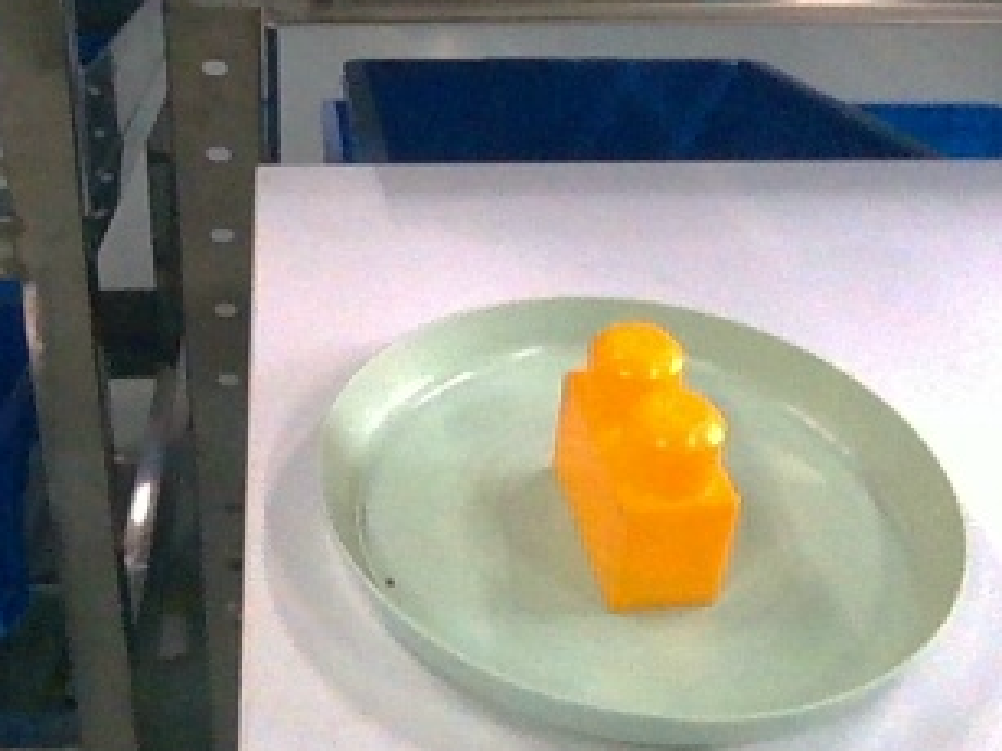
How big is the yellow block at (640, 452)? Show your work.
True size ≈ 7.6 cm
Edge pixels: (614, 324), (672, 605)
Size in the image = √((672 - 614)² + (605 - 324)²) = 287 px
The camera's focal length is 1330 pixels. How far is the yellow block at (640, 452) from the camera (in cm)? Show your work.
Distance = focal length × true size / size in the image = 1330 × 7.6 / 287 = 35.2 cm
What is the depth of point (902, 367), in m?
0.461
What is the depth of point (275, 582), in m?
0.364
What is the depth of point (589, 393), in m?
0.366
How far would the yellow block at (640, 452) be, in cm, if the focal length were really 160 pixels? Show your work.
Distance = focal length × true size / size in the image = 160 × 7.6 / 287 = 4.2 cm
